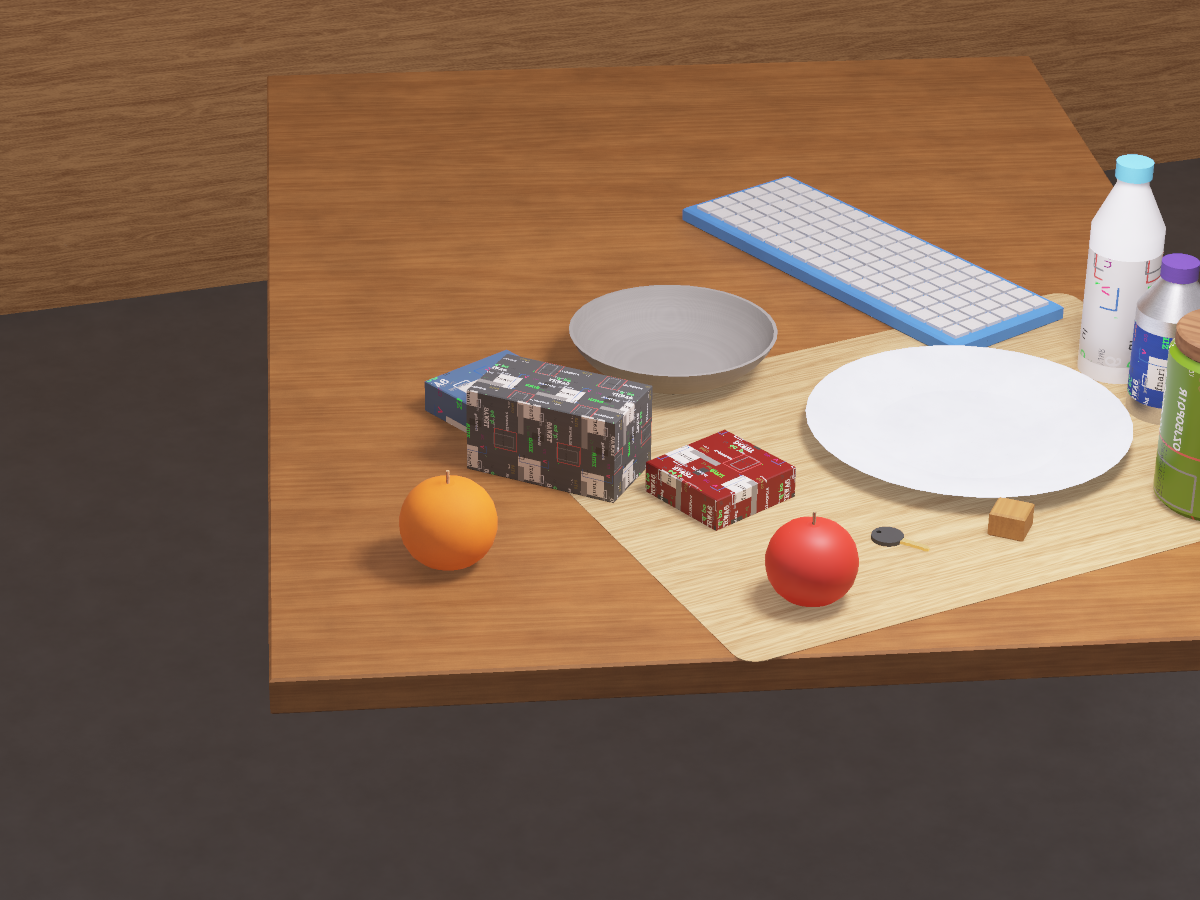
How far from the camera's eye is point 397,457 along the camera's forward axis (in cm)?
227.9

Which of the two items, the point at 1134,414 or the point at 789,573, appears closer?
the point at 789,573

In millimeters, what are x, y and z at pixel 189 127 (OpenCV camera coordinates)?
(-619, -486, 4384)

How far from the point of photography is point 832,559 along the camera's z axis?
2052 millimetres

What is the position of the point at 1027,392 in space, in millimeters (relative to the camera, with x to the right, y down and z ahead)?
(349, -47, 2371)

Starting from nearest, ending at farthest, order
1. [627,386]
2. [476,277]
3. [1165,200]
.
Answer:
[627,386], [476,277], [1165,200]

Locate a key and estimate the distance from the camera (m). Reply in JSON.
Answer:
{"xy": [893, 538], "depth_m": 2.168}

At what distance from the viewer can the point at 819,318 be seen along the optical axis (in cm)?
250.8

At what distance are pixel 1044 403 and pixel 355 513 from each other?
1.883ft

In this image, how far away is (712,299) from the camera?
246.2 centimetres

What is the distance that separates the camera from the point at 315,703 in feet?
6.592

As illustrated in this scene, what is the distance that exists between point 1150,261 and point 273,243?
79.3cm

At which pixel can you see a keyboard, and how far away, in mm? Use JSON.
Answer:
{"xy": [873, 265], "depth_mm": 2563}

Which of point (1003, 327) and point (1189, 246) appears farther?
point (1189, 246)

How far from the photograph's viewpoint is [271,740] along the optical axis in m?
3.423

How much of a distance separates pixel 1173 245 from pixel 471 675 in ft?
9.556

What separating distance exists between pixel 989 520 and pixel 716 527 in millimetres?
204

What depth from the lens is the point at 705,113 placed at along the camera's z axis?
2921 millimetres

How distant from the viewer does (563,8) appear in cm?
449.7
